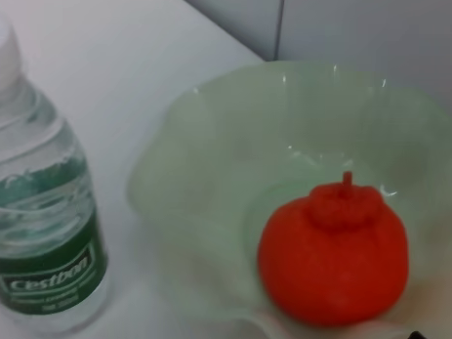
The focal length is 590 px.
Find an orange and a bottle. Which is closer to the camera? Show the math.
Orange: pixel (333, 256), depth ≈ 31.1 cm
Bottle: pixel (35, 216), depth ≈ 24.2 cm
Compare the depths: 24.2 < 31.1
Closer to the camera: bottle
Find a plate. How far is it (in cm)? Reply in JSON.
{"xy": [178, 178], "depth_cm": 34.9}
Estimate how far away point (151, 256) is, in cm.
36.0
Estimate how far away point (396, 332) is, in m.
0.309
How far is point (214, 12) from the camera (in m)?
0.511
